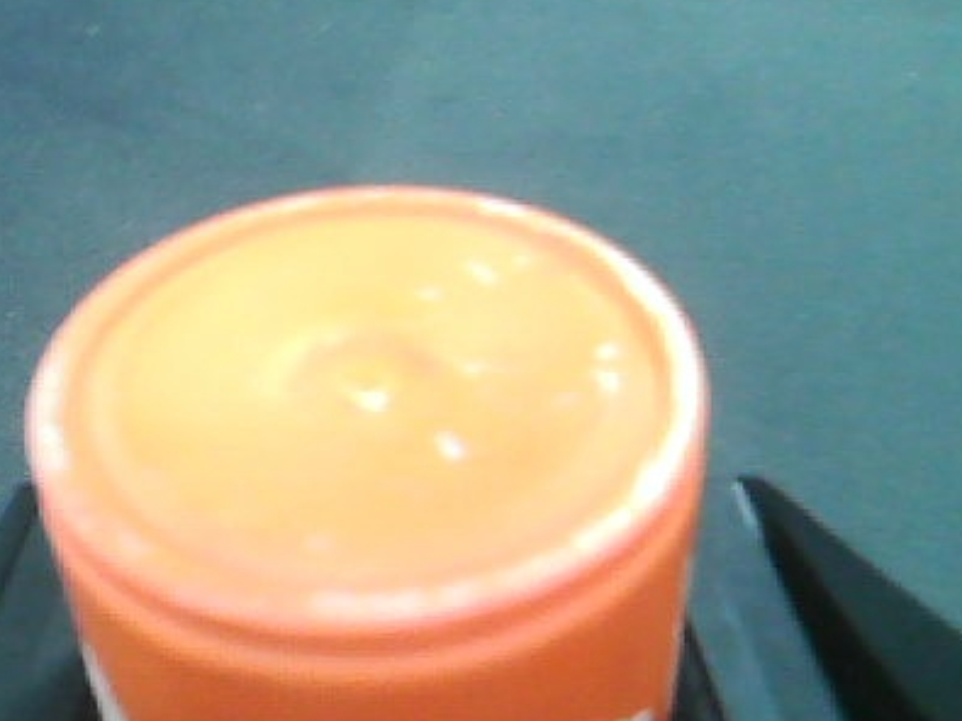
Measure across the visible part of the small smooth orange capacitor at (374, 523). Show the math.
Actual span ≈ 4.1 cm
Edge pixels: (45, 523), (697, 523)
Apparent span = 697 − 45 = 652 px
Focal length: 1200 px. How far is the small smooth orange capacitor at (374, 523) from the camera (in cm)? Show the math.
Distance = focal length × actual span / apparent span = 1200 × 4.1 / 652 = 7.5 cm
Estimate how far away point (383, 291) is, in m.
0.089
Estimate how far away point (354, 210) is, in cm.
9.6
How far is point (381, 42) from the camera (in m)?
0.635
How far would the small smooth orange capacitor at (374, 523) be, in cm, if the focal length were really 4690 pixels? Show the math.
Distance = focal length × actual span / apparent span = 4690 × 4.1 / 652 = 29.5 cm
